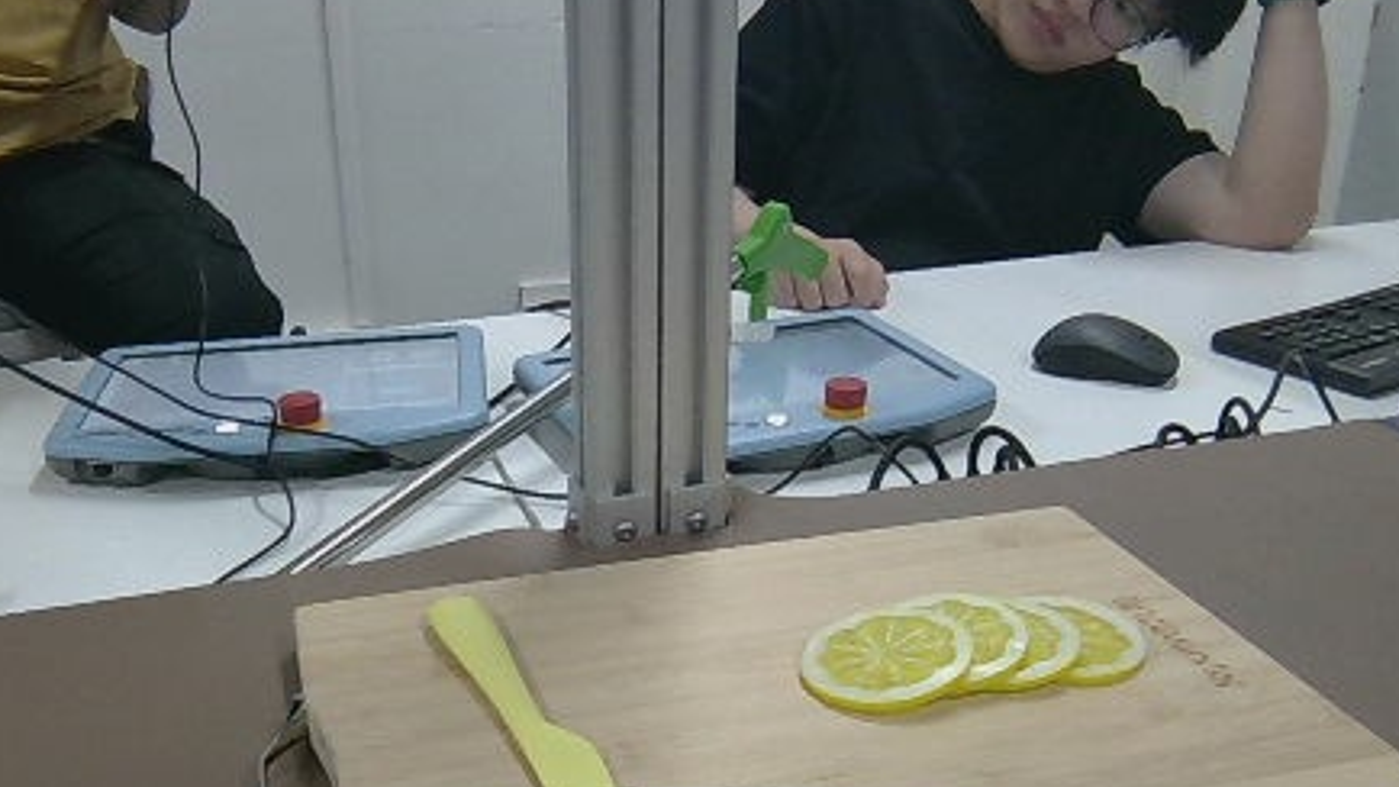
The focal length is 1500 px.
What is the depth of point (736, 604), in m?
0.56
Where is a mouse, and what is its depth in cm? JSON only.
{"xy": [1094, 346], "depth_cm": 113.4}
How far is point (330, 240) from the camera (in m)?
2.46
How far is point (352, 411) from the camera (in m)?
1.03
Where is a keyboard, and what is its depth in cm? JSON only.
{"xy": [1374, 340], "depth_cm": 115.4}
